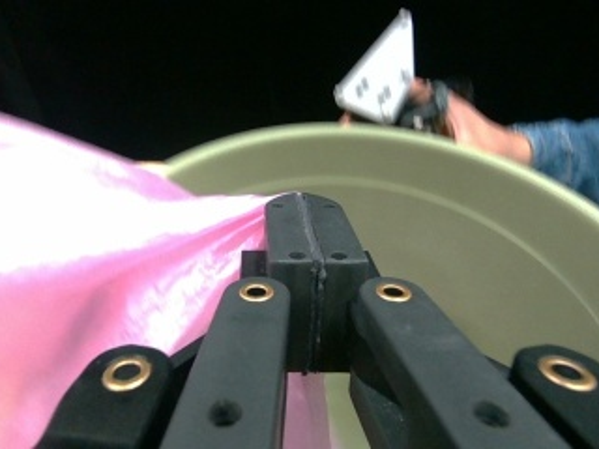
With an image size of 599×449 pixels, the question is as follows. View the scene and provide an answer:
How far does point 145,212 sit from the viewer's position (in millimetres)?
134

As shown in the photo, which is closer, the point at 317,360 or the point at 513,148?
the point at 317,360

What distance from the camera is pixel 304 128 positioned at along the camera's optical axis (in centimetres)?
21.4

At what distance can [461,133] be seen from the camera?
35.4 cm

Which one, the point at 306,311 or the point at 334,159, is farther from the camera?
the point at 334,159

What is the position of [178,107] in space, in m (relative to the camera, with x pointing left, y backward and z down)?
(0.371, -1.217, -0.358)

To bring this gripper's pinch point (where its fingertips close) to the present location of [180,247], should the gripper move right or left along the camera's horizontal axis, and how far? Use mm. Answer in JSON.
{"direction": "left", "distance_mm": 40}

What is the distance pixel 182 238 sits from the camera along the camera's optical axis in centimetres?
13.2

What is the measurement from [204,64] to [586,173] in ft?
3.241

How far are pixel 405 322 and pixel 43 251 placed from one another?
0.356 ft

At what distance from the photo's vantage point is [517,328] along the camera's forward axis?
199mm

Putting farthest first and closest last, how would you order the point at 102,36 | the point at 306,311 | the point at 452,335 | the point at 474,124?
the point at 102,36
the point at 474,124
the point at 306,311
the point at 452,335

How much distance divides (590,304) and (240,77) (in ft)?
3.671

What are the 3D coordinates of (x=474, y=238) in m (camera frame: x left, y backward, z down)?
(-0.088, -0.213, 0.007)

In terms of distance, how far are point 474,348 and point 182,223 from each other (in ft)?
0.320

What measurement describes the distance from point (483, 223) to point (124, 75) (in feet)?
3.958

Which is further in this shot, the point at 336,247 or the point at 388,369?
the point at 336,247

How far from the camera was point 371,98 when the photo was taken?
1.042ft

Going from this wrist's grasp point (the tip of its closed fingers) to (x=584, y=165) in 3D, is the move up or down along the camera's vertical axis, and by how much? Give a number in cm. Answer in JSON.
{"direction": "up", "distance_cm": 6.3}

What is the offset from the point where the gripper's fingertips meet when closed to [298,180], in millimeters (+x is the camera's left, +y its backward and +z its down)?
(2, -109, -32)

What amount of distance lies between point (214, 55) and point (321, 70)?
11.77 inches

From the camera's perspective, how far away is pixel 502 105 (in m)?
1.204

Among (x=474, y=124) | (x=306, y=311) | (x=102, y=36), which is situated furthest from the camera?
(x=102, y=36)

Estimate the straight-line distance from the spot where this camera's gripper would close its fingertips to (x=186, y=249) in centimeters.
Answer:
4.3

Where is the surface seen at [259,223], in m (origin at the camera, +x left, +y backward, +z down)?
(0.014, -0.138, 0.000)

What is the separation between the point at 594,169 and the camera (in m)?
0.404

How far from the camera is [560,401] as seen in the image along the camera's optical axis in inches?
2.18
